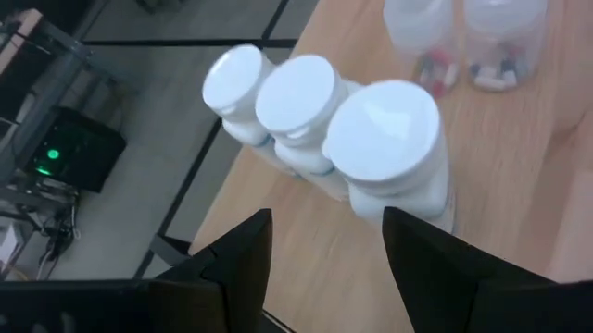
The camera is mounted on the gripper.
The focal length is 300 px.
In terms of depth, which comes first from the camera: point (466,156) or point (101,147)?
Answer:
point (466,156)
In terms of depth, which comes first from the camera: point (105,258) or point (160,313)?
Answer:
point (160,313)
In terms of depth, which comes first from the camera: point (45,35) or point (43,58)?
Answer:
point (45,35)
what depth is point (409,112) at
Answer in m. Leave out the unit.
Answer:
0.09
